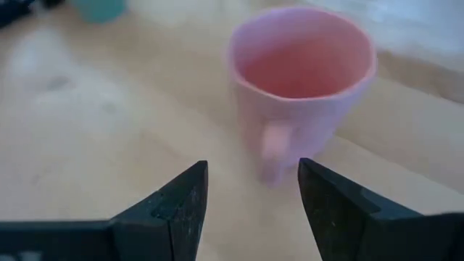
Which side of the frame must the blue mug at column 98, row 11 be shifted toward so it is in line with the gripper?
right
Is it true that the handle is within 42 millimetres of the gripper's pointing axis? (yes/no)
yes
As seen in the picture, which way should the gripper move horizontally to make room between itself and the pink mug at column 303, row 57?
left
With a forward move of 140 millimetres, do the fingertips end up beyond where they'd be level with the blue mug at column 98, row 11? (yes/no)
no
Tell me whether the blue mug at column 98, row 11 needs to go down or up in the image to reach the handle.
down
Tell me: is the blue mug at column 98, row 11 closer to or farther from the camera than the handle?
farther
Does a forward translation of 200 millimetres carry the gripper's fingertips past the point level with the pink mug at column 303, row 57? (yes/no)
yes
